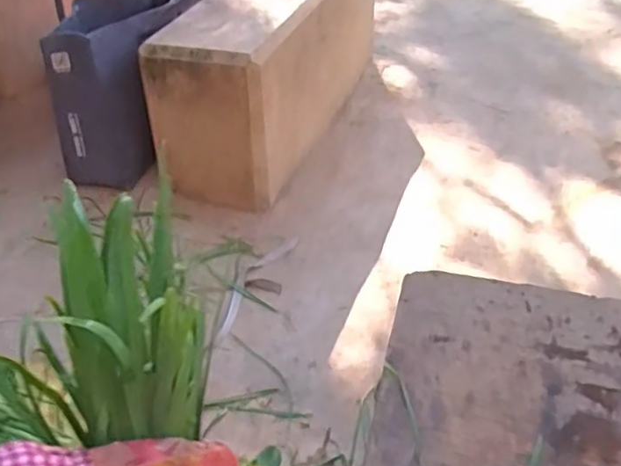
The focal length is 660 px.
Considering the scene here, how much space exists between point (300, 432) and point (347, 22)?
0.929 m

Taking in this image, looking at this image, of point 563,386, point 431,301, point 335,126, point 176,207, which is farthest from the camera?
point 335,126

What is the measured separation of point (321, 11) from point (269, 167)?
0.337 m

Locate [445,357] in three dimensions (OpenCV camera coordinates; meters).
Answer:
(0.148, 0.137, 0.731)

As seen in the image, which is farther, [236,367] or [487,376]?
[236,367]

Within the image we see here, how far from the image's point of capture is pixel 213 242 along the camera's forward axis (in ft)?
3.885

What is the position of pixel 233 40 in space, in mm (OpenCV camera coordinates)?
(-133, -330, 1115)

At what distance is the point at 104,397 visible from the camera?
1.030 feet

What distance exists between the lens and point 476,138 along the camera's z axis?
1.439 m

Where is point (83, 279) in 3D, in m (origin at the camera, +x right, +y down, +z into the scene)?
(-0.110, 0.022, 0.314)

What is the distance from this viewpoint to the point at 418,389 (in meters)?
0.699

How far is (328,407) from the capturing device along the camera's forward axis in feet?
2.998

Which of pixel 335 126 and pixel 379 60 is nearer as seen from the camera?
pixel 335 126

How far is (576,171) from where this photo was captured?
1331mm

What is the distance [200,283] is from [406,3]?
1.264 meters

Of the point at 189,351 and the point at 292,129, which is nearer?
the point at 189,351

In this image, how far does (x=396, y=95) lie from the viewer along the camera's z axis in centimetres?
157.2

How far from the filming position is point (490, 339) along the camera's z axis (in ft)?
2.450

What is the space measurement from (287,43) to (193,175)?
309mm

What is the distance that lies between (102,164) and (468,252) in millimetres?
712

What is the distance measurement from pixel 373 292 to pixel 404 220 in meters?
0.194

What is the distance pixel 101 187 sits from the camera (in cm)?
128.1

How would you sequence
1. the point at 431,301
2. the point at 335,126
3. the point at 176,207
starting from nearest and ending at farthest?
the point at 431,301, the point at 176,207, the point at 335,126
